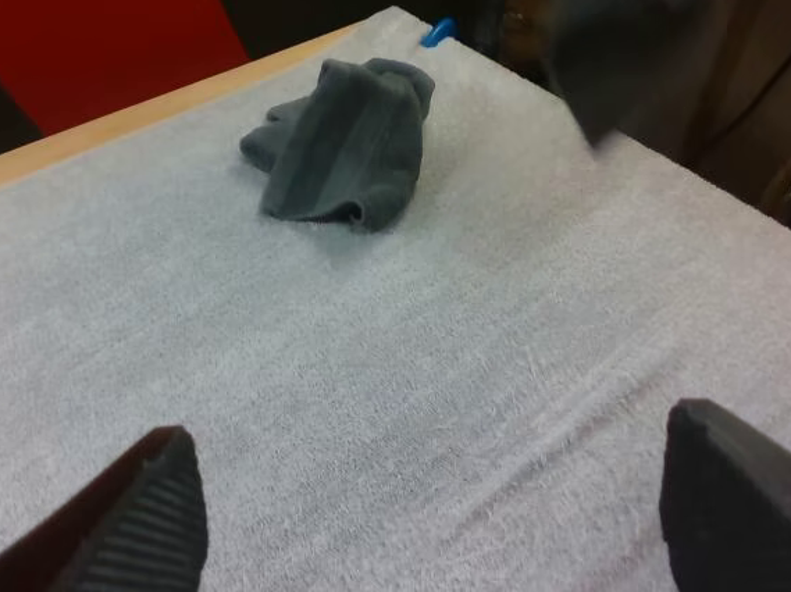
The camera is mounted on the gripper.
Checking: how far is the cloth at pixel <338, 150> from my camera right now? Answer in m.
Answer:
0.645
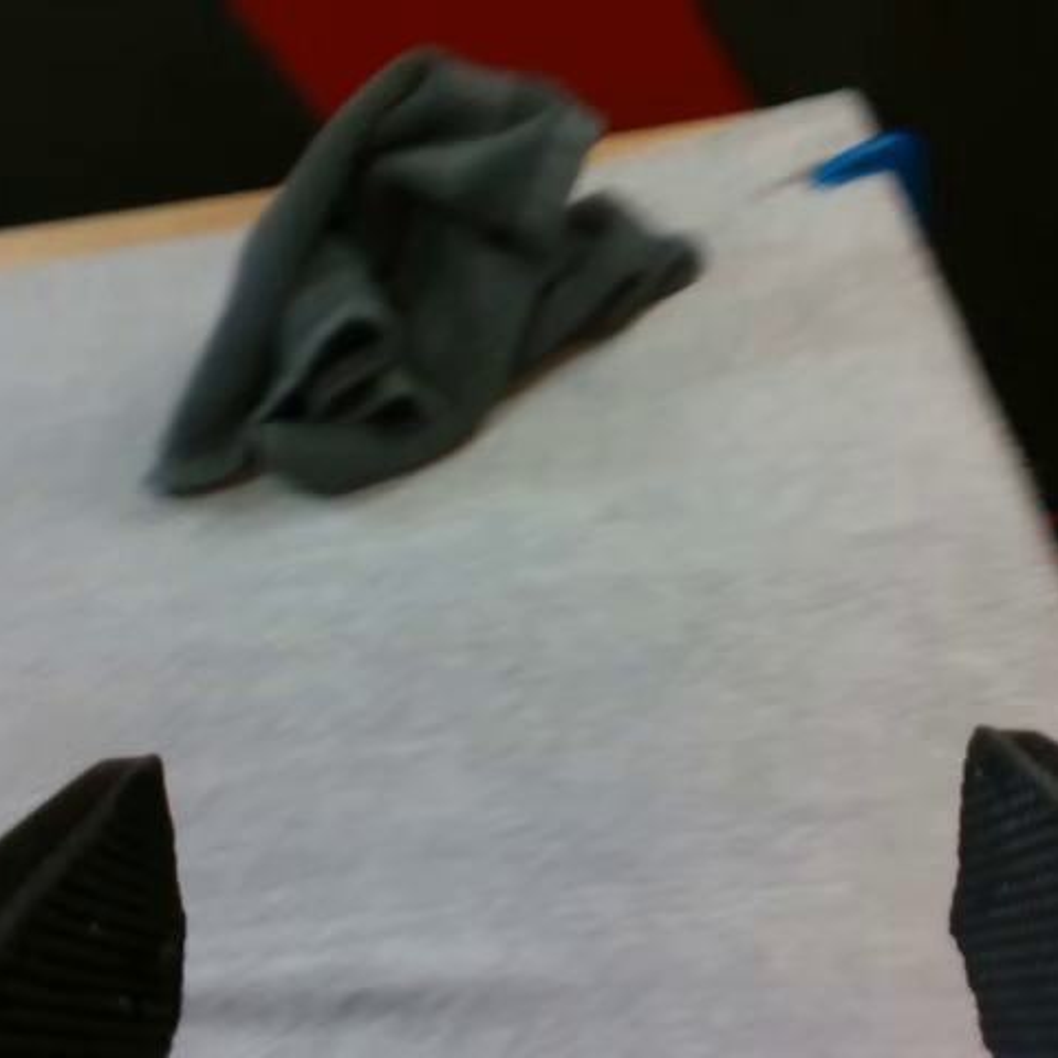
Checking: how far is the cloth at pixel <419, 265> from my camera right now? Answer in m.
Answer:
0.575
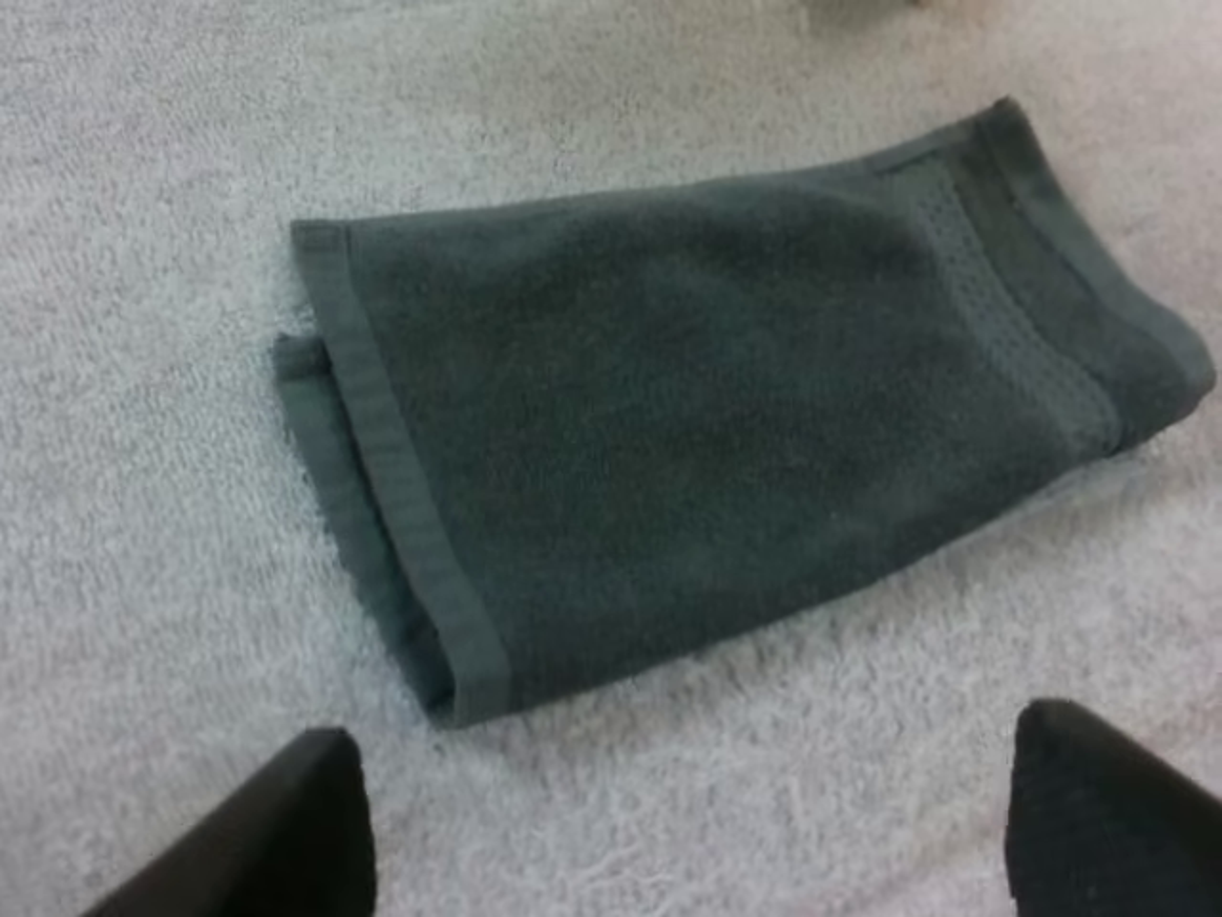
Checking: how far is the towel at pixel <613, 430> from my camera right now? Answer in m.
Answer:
0.333
